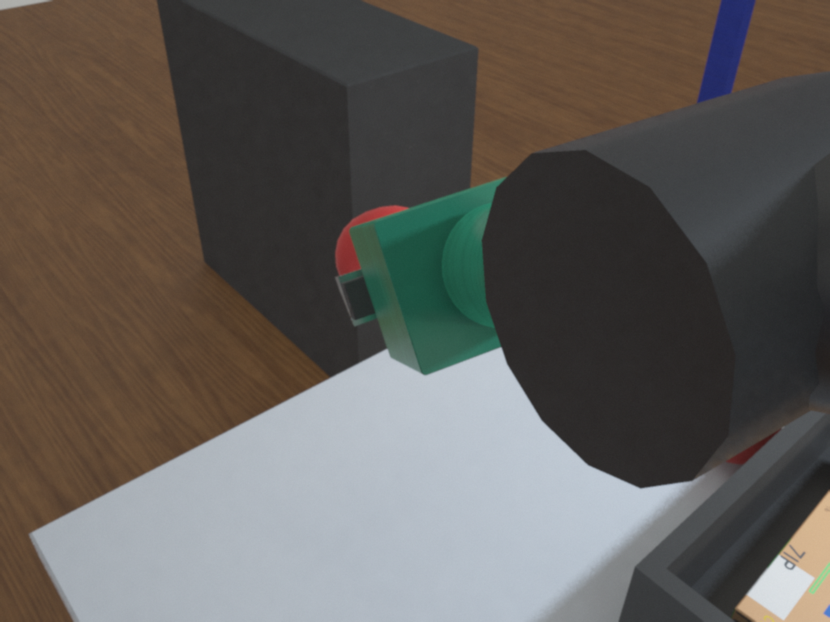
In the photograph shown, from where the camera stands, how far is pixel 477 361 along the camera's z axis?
28.06 inches

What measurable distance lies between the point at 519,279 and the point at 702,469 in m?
0.051

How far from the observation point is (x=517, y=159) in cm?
275.4

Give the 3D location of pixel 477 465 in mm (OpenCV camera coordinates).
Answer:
(49, 119, 616)

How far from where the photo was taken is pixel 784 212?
12.9cm

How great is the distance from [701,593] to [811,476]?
151 mm

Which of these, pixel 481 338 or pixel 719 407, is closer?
pixel 719 407

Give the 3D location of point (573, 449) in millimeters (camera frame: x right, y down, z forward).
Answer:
(33, 29, 167)

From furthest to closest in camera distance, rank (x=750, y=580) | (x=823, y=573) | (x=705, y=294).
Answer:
(x=750, y=580) > (x=823, y=573) > (x=705, y=294)

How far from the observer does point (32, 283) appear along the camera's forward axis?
7.040 ft

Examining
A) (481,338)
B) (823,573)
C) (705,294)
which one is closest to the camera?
(705,294)

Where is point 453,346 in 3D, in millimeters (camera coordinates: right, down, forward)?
(14, 13, 285)

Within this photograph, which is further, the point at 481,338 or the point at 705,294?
the point at 481,338

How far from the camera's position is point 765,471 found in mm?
516

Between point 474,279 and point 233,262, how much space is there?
187.9cm

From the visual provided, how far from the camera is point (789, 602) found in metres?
0.454

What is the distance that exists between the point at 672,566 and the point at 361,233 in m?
0.298

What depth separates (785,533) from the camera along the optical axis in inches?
22.25

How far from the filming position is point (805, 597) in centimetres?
45.7

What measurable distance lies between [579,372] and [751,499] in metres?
0.432

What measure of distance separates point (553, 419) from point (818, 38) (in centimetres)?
427.6

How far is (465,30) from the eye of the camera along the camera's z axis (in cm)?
381.7

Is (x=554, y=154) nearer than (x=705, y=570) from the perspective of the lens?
Yes
